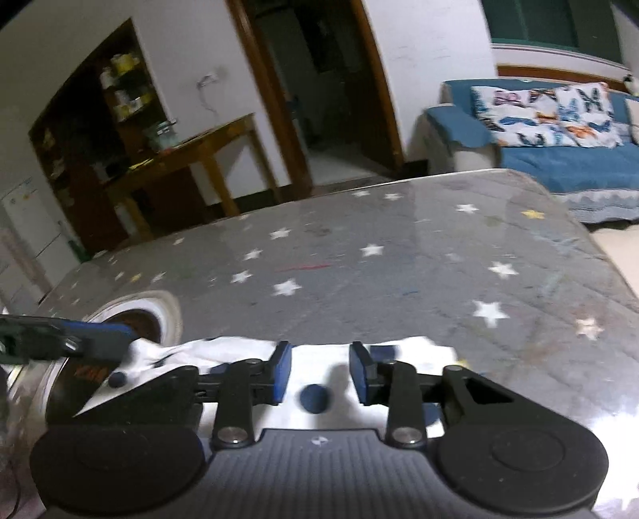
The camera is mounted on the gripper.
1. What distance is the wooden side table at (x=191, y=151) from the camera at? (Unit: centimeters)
134.1
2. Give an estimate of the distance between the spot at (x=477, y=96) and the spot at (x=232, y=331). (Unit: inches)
74.3
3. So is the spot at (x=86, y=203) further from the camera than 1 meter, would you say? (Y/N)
Y.
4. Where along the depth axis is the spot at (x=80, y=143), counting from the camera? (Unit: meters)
2.485
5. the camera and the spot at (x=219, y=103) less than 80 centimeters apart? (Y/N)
N.
